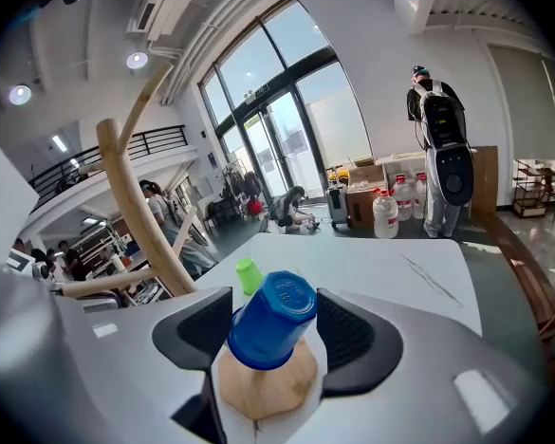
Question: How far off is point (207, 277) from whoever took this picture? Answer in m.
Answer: 0.465 m.

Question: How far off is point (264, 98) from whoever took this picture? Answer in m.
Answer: 2.397 m.

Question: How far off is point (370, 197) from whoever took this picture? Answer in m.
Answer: 1.475 m.

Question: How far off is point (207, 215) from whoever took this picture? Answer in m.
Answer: 4.186 m.

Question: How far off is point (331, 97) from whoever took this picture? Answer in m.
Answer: 1.880 m.

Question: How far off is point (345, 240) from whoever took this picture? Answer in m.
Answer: 0.396 m.

